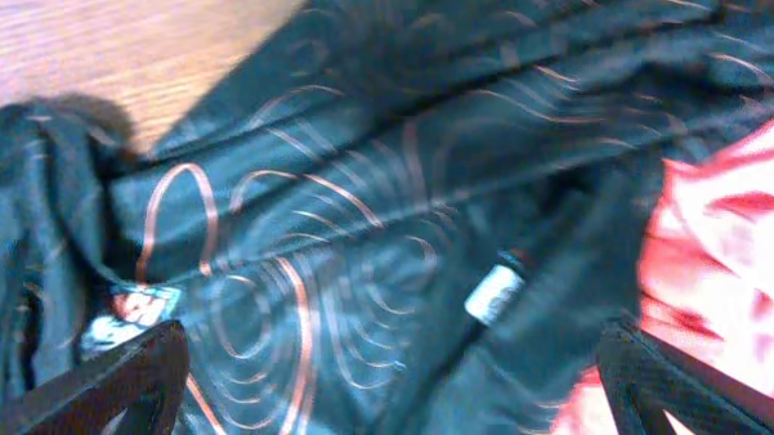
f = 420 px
Operator: Tell me whether the coral-red garment near (724,255) is left or right of the end effector.
Robot: From what I can see, right.
Operator: Find how much the black garment near (443,126) is above or below the end effector axis, per the wrist camera. Give it in millimetres.
Robot: 3mm up.
Operator: Going 90mm along the direction the fingers point: short of the coral-red garment near (724,255) still? (yes/no)
Robot: yes
Operator: How far should I advance the hand so its fingertips are level with the white label near (487,301)? Give it in millimetres.
Robot: It's 140mm.
Operator: How far to the left or right of where the gripper is pointing is the black garment near (443,126)? Give it in millimetres.
Robot: That's 33mm right.
